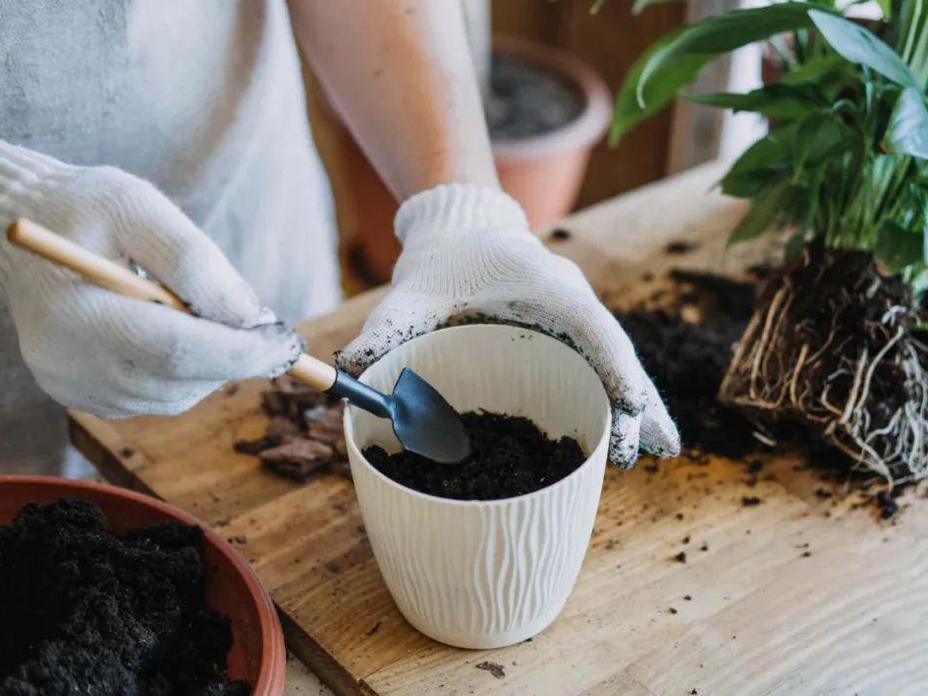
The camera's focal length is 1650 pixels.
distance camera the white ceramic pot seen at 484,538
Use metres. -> 0.711 metres
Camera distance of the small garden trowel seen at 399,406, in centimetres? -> 76.4 centimetres
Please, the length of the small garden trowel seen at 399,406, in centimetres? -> 23.2 centimetres
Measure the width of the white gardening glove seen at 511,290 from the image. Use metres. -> 0.109 metres
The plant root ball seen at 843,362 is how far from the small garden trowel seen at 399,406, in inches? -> 9.9 inches
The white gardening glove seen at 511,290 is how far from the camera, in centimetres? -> 80.5 centimetres
